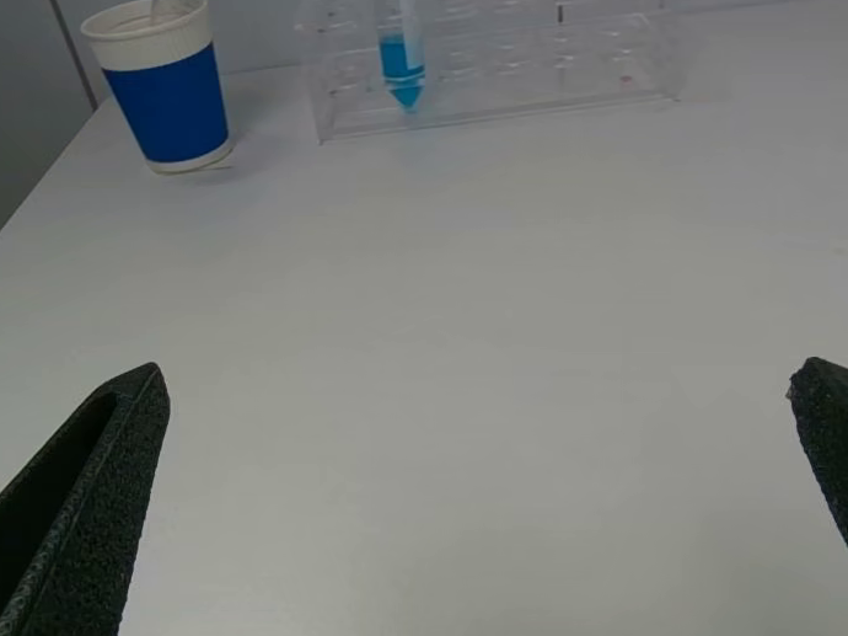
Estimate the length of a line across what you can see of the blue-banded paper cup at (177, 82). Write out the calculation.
True size ≈ 6.4 cm
Endpoints: (114, 94), (218, 75)
Apparent size = √((218 − 114)² + (94 − 75)²) = 106 px
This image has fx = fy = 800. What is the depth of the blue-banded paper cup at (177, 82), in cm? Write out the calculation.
Depth = focal length × true size ÷ apparent size = 800 × 6.4 ÷ 106 = 48.3 cm
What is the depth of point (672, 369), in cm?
31.5
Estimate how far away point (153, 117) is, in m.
0.487
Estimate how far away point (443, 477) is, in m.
0.289
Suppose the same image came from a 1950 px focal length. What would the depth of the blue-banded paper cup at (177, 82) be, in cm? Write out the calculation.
Depth = focal length × true size ÷ apparent size = 1950 × 6.4 ÷ 106 = 117.7 cm
